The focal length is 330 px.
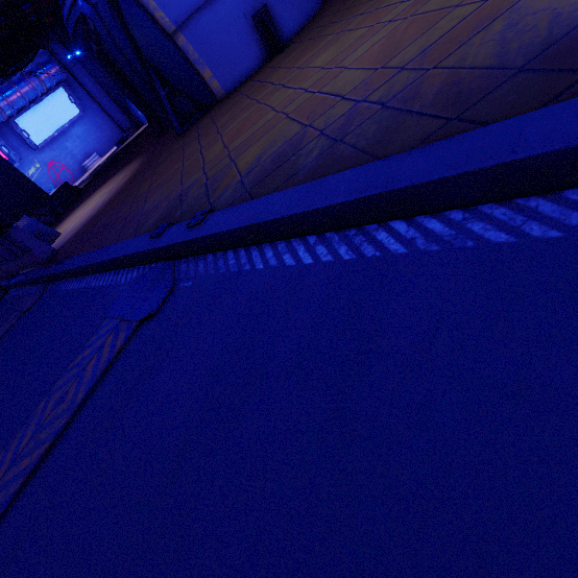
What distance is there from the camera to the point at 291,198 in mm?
2502

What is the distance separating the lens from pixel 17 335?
5.47 meters

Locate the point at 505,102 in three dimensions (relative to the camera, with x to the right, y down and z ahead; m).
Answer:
(1.17, -1.01, 1.84)

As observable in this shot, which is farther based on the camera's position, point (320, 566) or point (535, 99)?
point (535, 99)

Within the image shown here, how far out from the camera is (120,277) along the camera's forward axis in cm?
425

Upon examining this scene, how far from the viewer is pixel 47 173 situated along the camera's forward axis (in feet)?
116

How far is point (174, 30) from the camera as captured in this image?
7894 millimetres

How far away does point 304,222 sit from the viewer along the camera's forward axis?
230 cm

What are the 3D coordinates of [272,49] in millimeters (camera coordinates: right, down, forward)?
(-423, -6201, 8776)

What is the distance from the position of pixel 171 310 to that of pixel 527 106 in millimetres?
2672

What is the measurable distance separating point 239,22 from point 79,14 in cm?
400

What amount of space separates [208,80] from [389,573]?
33.6 feet

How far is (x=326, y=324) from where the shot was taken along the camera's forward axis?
167cm

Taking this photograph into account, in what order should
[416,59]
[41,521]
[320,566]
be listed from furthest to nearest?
[416,59]
[41,521]
[320,566]

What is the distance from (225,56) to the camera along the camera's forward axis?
8424 mm

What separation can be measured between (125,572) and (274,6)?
1070 centimetres

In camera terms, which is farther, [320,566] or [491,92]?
[491,92]

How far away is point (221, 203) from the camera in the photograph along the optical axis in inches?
137

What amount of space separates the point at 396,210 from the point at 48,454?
292 centimetres

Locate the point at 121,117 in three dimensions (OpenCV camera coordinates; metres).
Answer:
(-14.95, -15.29, 29.99)

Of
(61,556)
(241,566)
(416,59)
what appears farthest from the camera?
(416,59)

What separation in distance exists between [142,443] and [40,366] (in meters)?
2.76

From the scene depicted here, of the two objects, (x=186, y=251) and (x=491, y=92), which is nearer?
(x=491, y=92)
